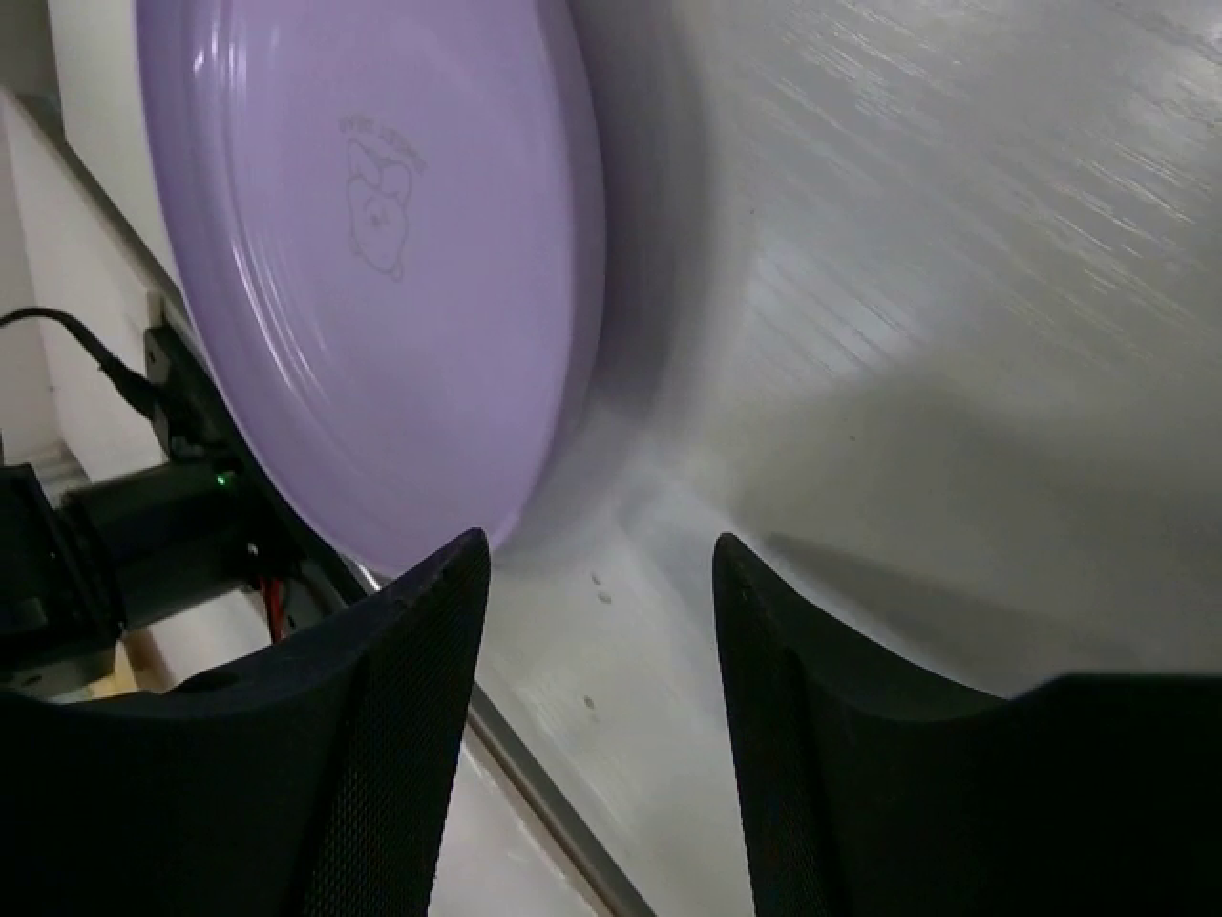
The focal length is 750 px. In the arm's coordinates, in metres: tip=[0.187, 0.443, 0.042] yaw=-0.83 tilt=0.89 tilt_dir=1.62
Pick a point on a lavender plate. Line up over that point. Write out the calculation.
Lavender plate: pixel (379, 170)
Where the gripper would land: (677, 512)
Error right in the picture ≈ -0.097 m
Error up in the picture ≈ 0.071 m
Picture right, in the arm's axes = (cos(yaw), sin(yaw)) = (cos(-0.83), sin(-0.83)) = (0.675, -0.738)
Picture up, in the arm's axes = (-sin(yaw), cos(yaw)) = (0.738, 0.675)
Move = error right × picture right + error up × picture up = -0.097 × (0.675, -0.738) + 0.071 × (0.738, 0.675) = (-0.013, 0.120) m
Target = tip + move = (0.187, 0.443) + (-0.013, 0.120) = (0.174, 0.563) m
Length of the move = √((-0.013)² + 0.120²) = 0.121 m
Lined up already (within 0.02 m)? 0.121 ≥ 0.02, so no
